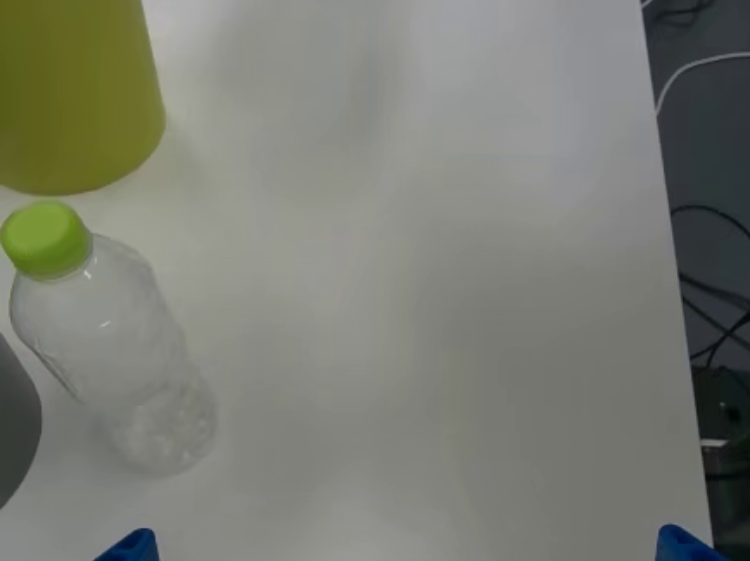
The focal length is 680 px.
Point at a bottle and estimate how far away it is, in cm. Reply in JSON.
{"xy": [111, 351], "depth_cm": 30.9}
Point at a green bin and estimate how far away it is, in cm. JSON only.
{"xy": [59, 21], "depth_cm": 43.3}
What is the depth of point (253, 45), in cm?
65.7
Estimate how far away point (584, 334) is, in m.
0.50
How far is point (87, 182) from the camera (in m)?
0.55
